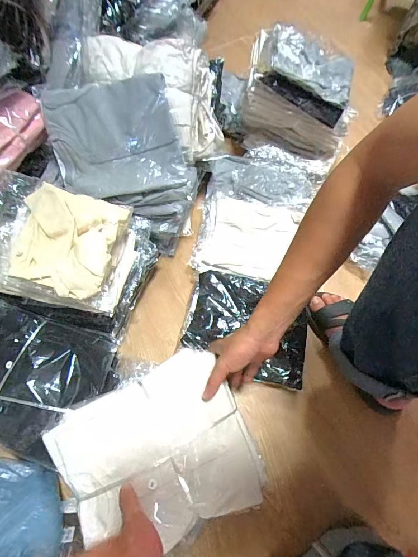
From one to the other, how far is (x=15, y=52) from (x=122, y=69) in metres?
0.20

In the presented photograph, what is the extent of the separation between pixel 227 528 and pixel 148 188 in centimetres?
62.5

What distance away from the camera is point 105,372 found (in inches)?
21.80

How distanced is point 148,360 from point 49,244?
0.28 m

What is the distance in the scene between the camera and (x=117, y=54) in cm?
61.6

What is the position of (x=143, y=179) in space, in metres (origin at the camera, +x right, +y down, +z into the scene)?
(-0.135, -0.203, 0.647)

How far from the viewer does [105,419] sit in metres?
0.46

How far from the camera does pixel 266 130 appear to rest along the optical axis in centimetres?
81.0

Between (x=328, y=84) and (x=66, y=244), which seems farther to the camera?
(x=328, y=84)

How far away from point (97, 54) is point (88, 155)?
191 mm

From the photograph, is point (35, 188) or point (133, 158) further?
point (133, 158)

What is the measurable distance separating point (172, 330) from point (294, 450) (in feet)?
1.05

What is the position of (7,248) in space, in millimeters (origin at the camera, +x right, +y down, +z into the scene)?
(-334, -51, 521)

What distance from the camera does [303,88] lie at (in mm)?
691

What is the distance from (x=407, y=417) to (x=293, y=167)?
1.999 feet

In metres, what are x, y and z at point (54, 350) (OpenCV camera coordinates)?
(-0.274, 0.127, 0.556)

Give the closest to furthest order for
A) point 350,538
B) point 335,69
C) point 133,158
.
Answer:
point 350,538, point 133,158, point 335,69

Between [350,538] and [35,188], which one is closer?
[350,538]

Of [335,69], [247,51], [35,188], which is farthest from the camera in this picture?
[247,51]

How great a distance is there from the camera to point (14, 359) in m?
0.55

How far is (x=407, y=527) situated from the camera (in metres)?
0.52

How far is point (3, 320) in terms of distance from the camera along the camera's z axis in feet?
1.89

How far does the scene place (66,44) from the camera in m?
0.69
